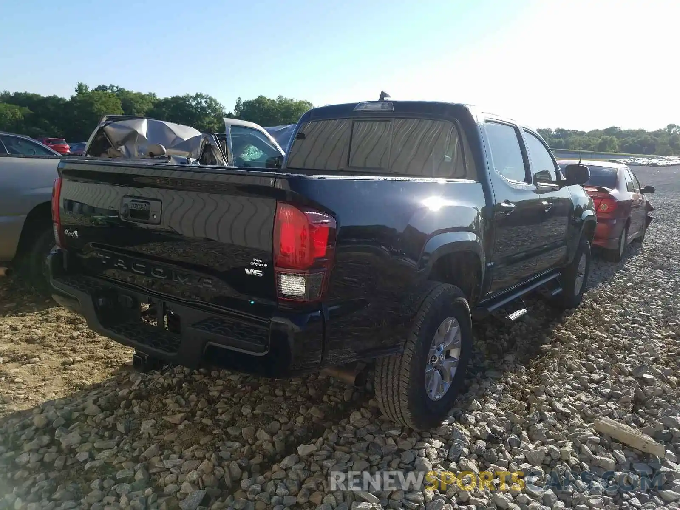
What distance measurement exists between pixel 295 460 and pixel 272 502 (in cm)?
32

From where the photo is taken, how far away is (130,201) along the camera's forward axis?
2674 millimetres

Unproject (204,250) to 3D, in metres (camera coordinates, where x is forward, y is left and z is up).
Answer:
(2.41, 0.64, 0.02)

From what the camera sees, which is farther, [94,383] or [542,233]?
[542,233]

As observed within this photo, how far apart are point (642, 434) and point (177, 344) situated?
9.02ft

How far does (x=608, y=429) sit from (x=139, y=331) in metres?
2.82

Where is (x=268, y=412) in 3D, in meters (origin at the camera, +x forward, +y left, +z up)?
(3.13, 0.44, -0.98)

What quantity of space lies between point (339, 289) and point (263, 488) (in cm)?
108

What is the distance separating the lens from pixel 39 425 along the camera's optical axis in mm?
2902

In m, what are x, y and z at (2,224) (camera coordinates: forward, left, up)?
(4.63, 3.09, 0.28)

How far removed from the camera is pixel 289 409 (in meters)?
3.18

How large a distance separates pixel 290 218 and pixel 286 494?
1.35 metres

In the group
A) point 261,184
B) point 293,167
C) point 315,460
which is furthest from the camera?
point 293,167

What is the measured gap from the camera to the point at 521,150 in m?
4.27

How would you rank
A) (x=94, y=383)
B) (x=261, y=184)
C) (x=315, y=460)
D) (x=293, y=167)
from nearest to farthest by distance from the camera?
(x=261, y=184) < (x=315, y=460) < (x=94, y=383) < (x=293, y=167)

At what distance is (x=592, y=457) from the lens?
285 cm

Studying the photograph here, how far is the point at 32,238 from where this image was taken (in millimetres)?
4910

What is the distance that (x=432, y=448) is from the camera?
2828 millimetres

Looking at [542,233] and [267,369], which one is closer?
[267,369]

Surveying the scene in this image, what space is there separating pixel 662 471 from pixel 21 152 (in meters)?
6.53

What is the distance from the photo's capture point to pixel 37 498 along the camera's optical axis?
93.7 inches

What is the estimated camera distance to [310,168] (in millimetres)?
4164

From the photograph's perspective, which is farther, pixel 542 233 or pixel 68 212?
pixel 542 233
